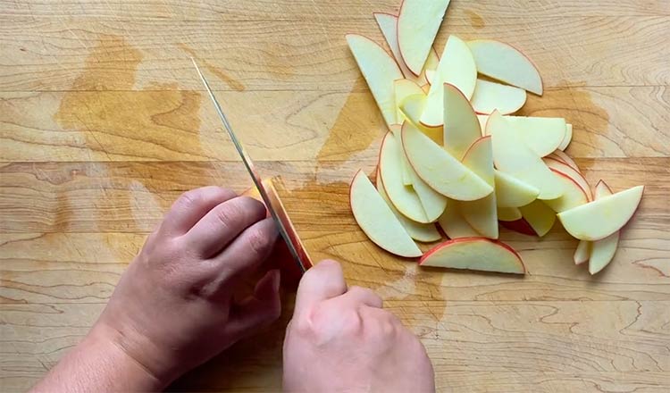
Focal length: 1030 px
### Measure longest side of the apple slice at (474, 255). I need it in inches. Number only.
3

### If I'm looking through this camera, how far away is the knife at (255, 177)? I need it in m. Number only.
0.69

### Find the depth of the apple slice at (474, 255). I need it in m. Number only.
0.76

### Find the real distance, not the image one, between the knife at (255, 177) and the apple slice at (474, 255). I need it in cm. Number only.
18

